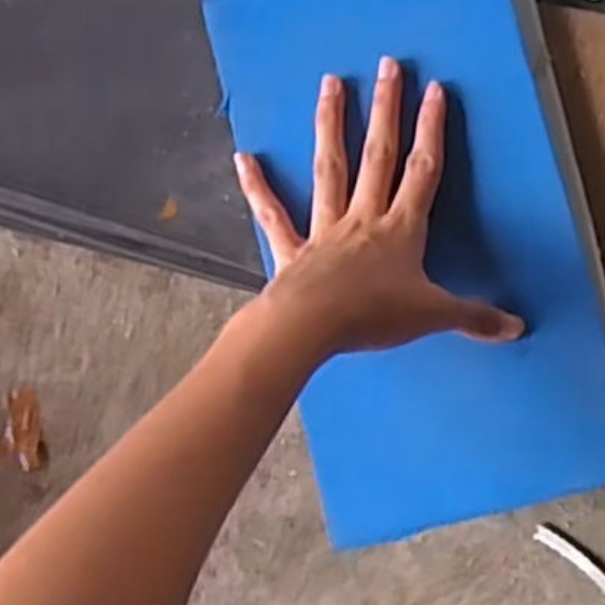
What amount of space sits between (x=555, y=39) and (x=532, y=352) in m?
0.167

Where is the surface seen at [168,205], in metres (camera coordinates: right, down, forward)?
(-0.070, -0.052, 0.517)

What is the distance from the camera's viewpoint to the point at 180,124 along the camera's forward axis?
0.518 m

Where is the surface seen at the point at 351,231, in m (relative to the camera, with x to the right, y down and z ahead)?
(0.023, -0.032, 0.425)

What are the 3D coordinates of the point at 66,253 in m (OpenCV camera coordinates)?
(-0.139, -0.028, 0.585)

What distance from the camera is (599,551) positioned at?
49.9cm

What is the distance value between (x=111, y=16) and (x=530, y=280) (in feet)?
0.896

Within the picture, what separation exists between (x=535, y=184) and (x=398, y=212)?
0.236 feet

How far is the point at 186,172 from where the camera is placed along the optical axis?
1.698 ft

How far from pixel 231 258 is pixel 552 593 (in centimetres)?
25.8

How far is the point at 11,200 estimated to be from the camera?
20.98 inches

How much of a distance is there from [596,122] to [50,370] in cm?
34.3

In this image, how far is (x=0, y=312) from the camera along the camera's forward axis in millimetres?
588

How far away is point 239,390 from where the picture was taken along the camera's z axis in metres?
0.315

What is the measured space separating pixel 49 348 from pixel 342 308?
0.897ft

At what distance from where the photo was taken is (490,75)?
0.459 m

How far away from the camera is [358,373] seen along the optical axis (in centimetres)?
44.6

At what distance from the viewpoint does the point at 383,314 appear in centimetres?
37.7
